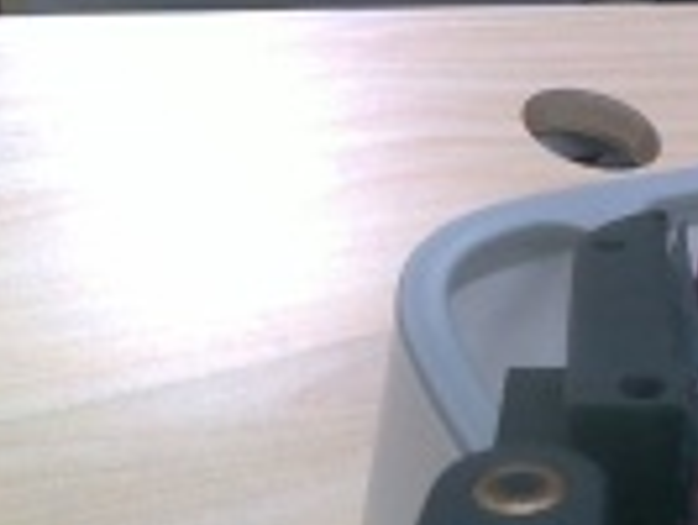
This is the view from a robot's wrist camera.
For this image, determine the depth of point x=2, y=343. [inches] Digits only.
10.9
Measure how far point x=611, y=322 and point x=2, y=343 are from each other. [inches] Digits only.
8.4
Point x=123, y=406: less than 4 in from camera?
nope
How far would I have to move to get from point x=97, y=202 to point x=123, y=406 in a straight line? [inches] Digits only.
2.9
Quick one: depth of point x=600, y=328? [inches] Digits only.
3.5
